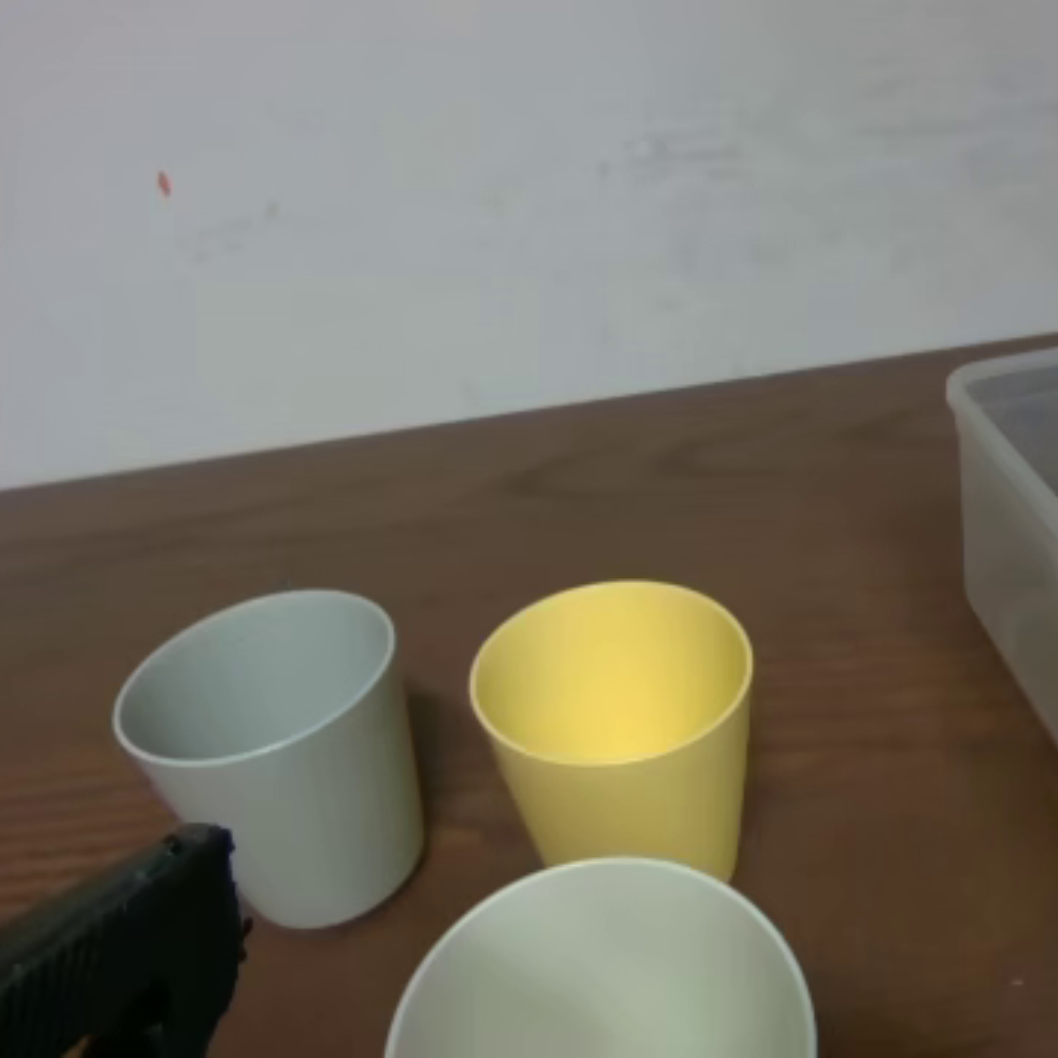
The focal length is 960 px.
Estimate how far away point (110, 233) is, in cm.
51.2
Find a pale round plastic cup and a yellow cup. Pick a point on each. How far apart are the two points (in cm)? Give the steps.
Pale round plastic cup: at (260, 718), depth ~ 30.7 cm
Yellow cup: at (612, 674), depth ~ 30.0 cm
Difference in the image plane ~ 11.5 cm
Depth difference = 30.7 - 30.0 = 0.7 cm
Straight-line distance = sqrt(difference in the image plane**2 + depth difference**2) = sqrt(11.5**2 + 0.7**2) = 11.5 cm
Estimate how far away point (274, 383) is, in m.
0.566
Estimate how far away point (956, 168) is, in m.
0.547
